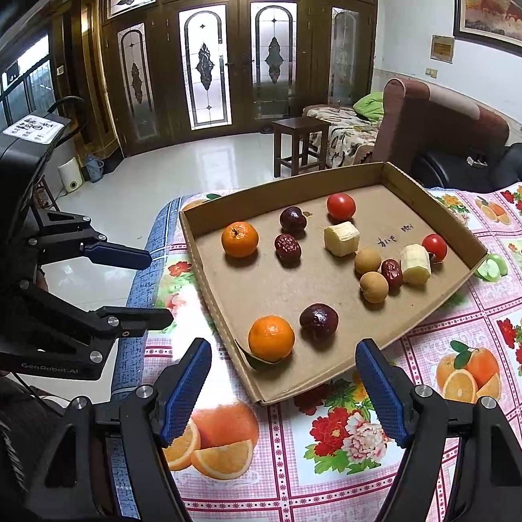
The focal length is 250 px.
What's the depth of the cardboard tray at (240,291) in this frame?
Estimated at 22.4 cm.
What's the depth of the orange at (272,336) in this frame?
Estimated at 16.7 cm.
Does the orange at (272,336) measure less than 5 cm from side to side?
yes
